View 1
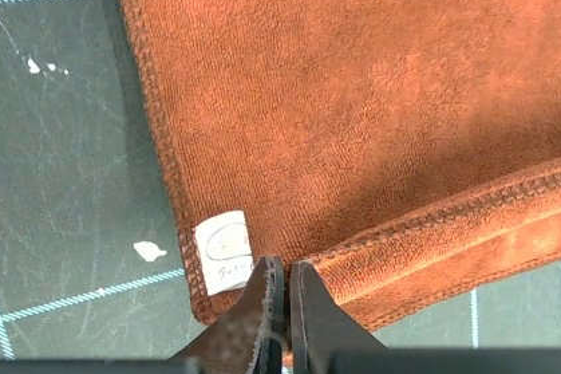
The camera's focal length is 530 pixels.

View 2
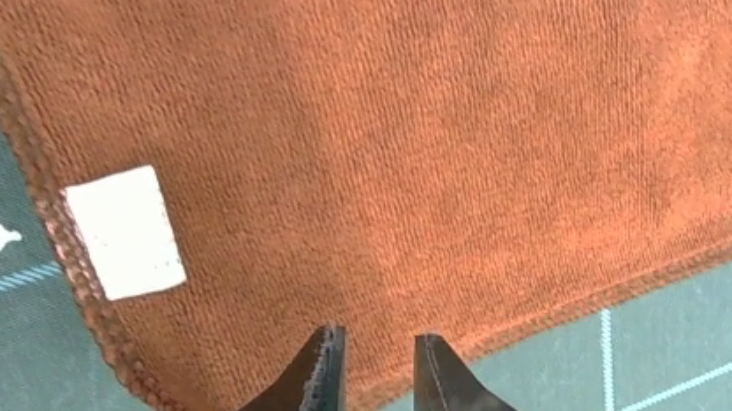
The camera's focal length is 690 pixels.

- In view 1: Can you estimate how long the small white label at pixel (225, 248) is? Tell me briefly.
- That's around 2.9 cm.
